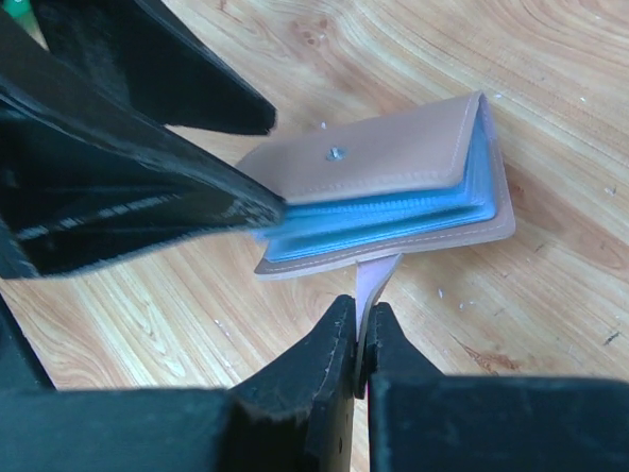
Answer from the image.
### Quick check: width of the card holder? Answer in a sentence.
I'd estimate 3.2 inches.

